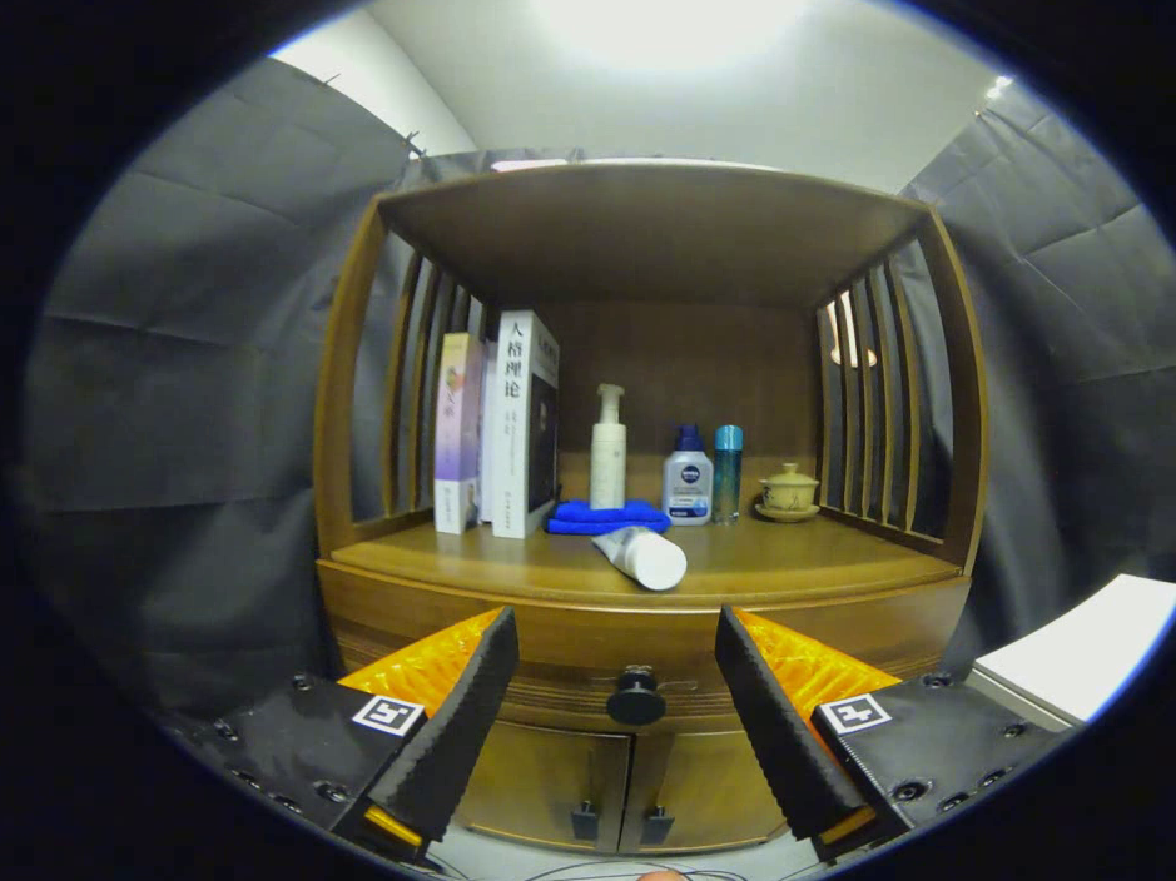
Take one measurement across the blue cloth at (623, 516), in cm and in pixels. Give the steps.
True size: about 12.6 cm
Edge pixels: (548, 518), (665, 516)
Size in the image = sqrt((665 - 548)^2 + (518 - 516)^2) = 117 px
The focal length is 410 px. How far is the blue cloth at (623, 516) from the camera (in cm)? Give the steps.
Depth = focal length * true size / size in the image = 410 * 12.6 / 117 = 44.2 cm
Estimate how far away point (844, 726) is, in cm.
5.7
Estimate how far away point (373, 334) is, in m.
0.796
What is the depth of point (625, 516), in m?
0.438
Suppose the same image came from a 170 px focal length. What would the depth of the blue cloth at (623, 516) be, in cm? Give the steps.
Depth = focal length * true size / size in the image = 170 * 12.6 / 117 = 18.3 cm
